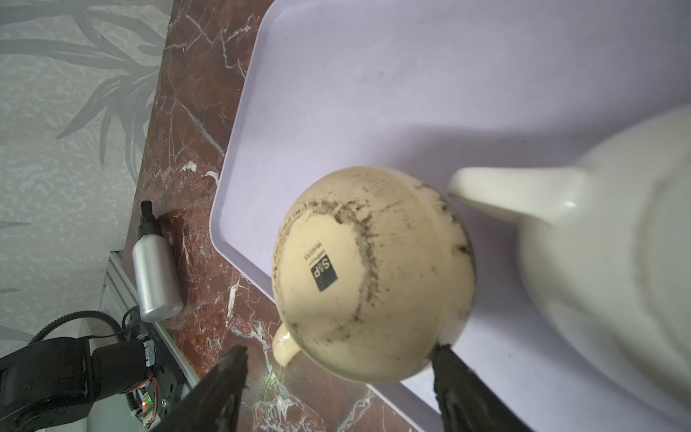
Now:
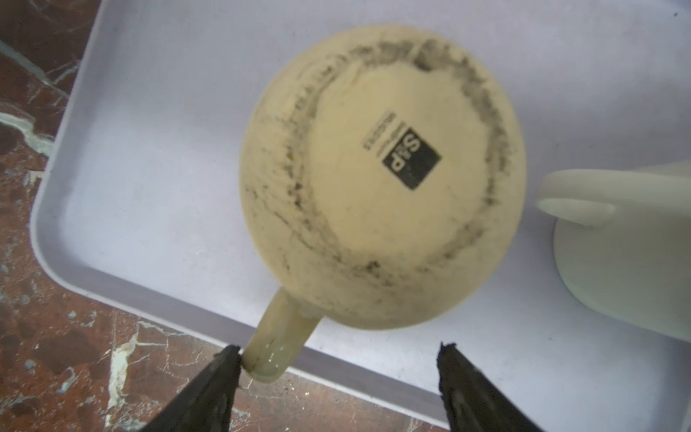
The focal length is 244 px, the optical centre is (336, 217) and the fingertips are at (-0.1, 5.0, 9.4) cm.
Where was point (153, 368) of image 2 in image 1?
[243, 301]
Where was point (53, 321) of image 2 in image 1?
[215, 268]
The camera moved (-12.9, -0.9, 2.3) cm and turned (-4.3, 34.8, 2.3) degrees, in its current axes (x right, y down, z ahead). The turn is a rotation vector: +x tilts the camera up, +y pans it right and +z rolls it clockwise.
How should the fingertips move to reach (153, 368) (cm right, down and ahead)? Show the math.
In image 1: (243, 301)
Lens distortion: small
Corrected for the turn = (243, 301) rotated by (4.3, -34.8, -2.3) degrees = (-4, 336)
Shift in x = -4 - 153 = -157 px
Pixels from centre = -4 - 336 = -340 px
Depth = (focal length * move right - pixels from centre * move ahead) / shift = (244 * (-12.9) - (-340) * 2.3) / (-157) = (-3147.6 - (-782)) / (-157) = -2365.6 / (-157) = 15.1 cm
Right of the camera: about -11.4 cm
Down from the camera: about 8.8 cm
Offset = (right, down, depth) - fingertips = (-11.4, 8.8, 15.1) - (-0.1, 5.0, 9.4) = (-11.3, 3.8, 5.7) cm
Between the fingers? no
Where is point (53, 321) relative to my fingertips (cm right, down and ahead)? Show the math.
In image 1: (215, 268)
Lens distortion: small
Corrected for the turn = (215, 268) rotated by (4.3, -34.8, -2.3) degrees = (-94, 296)
Shift in x = -94 - 53 = -147 px
Pixels from centre = -94 - 336 = -430 px
Depth = (focal length * move right - pixels from centre * move ahead) / shift = (244 * (-12.9) - (-430) * 2.3) / (-147) = (-3147.6 - (-989)) / (-147) = -2158.6 / (-147) = 14.7 cm
Right of the camera: about -17.1 cm
Down from the camera: about 5.9 cm
Offset = (right, down, depth) - fingertips = (-17.1, 5.9, 14.7) - (-0.1, 5.0, 9.4) = (-17.0, 0.9, 5.3) cm
Between the fingers? no
